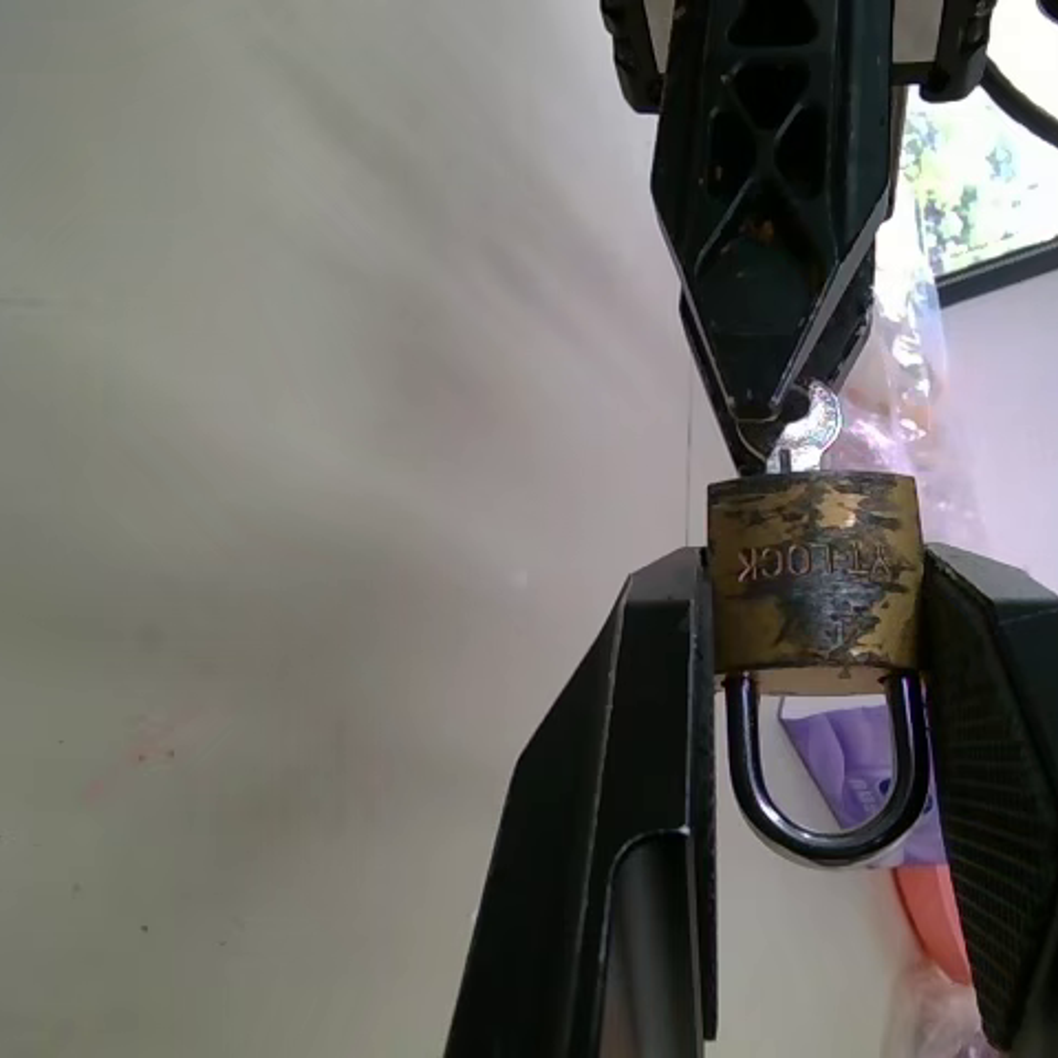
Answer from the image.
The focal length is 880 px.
Where along the depth axis is the brass padlock, counting from the camera, in m?
Around 0.092 meters.
Does the brass padlock measure less than 0.05 meters from side to side? Answer yes or no.
Yes.
